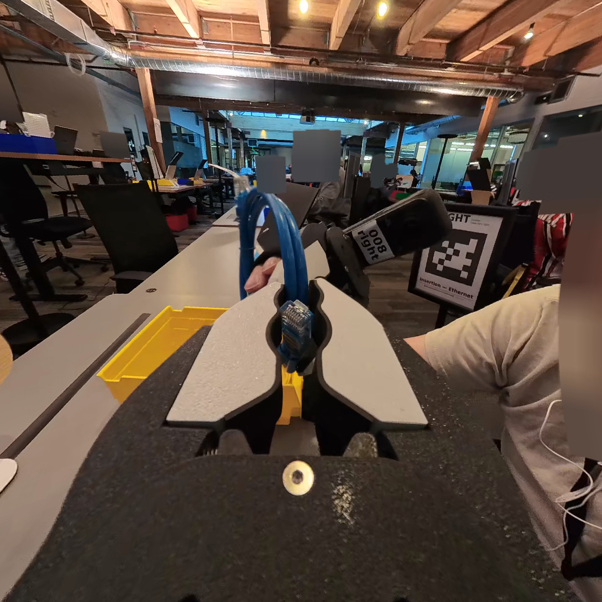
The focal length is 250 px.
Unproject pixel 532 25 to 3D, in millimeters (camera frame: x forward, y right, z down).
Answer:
(3945, 3621, -4297)

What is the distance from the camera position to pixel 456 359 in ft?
1.23

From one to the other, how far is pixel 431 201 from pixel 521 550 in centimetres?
20.0

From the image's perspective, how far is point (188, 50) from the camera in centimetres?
444.9

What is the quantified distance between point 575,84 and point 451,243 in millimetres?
7227

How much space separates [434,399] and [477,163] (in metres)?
3.74

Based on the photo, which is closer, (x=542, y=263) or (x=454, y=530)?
(x=454, y=530)

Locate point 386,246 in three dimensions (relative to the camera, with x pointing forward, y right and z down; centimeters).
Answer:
(23.4, 7.9, -5.1)

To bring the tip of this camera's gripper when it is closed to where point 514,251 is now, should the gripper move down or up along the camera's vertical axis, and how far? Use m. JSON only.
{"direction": "up", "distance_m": 0.303}

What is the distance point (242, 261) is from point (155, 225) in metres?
1.61

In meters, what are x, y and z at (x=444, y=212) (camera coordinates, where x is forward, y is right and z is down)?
(0.197, 0.112, -0.069)

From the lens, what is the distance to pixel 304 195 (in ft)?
2.74

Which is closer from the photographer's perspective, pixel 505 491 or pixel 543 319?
pixel 505 491

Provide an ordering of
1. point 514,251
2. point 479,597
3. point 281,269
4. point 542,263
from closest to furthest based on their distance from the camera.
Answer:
1. point 479,597
2. point 281,269
3. point 542,263
4. point 514,251

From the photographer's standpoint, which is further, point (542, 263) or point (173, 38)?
point (173, 38)

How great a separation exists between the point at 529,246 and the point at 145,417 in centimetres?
202.8

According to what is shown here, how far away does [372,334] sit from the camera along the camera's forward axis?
0.300ft

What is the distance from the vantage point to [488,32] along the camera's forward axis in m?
3.92

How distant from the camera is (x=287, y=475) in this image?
2.00 inches

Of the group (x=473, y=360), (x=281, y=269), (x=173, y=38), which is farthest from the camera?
(x=173, y=38)

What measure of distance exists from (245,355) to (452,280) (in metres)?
0.84

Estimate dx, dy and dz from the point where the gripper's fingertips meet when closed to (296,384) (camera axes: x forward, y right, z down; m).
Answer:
(0.297, -0.007, 0.154)

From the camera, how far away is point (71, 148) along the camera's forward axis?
2199 mm

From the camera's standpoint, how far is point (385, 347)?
86 mm

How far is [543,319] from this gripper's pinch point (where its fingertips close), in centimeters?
35.3

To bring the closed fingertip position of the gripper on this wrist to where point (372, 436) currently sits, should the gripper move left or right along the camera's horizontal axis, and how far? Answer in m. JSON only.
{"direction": "right", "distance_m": 0.018}

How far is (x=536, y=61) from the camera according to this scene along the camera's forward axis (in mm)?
4384
